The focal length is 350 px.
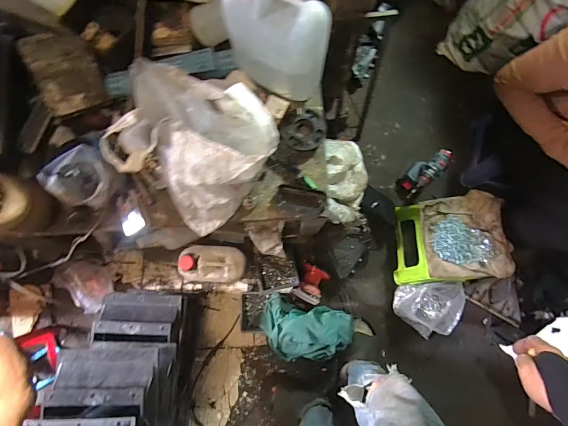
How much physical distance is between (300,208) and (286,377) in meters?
0.708

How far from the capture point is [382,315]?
125.9 centimetres

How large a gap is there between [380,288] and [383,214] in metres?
0.282

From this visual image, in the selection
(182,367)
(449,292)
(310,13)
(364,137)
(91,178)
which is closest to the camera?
(310,13)

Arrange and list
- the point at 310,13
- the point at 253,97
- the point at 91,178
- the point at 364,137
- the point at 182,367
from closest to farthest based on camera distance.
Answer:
the point at 253,97
the point at 310,13
the point at 91,178
the point at 182,367
the point at 364,137

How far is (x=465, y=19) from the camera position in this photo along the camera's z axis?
1406mm

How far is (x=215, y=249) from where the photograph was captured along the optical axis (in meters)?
1.102

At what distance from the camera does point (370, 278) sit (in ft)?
4.207

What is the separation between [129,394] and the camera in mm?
758

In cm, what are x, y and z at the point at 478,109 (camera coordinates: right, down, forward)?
(79.9, -42.6, 145.1)

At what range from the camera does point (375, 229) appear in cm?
135.1

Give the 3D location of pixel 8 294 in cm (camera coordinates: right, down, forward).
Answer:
(-97.2, 28.8, 124.7)

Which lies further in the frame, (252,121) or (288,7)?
(288,7)

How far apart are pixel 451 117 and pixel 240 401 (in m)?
1.325

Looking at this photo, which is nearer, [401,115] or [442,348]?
[442,348]

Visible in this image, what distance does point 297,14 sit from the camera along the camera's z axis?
586 mm

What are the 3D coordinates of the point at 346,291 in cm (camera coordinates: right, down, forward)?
(22.3, 27.9, 126.2)

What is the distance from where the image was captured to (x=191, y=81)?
0.582m

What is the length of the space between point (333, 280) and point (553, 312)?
0.753 meters

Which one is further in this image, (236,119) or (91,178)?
(91,178)

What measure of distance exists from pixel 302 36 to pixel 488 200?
2.667ft

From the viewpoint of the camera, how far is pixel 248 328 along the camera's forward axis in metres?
1.180

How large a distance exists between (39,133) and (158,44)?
1.072 feet
